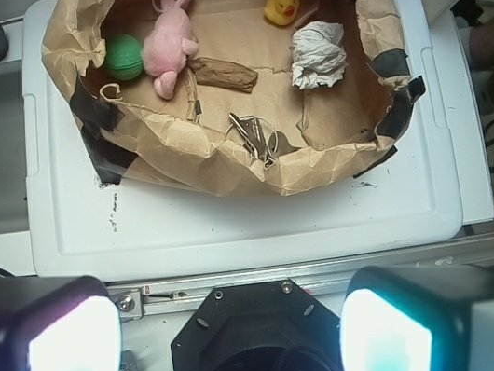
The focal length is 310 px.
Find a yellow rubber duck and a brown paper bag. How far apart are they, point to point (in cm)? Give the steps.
Yellow rubber duck: pixel (282, 5), depth ~ 28.3 cm
Brown paper bag: pixel (344, 128), depth ~ 28.5 cm
Offset in the image plane ~ 13.0 cm
Depth offset = 28.5 - 28.3 = 0.2 cm
Straight-line distance = sqrt(offset in the image plane**2 + depth offset**2) = sqrt(13.0**2 + 0.2**2) = 13.0 cm
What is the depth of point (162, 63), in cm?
27.0
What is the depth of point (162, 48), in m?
0.267
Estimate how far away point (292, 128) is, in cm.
28.9
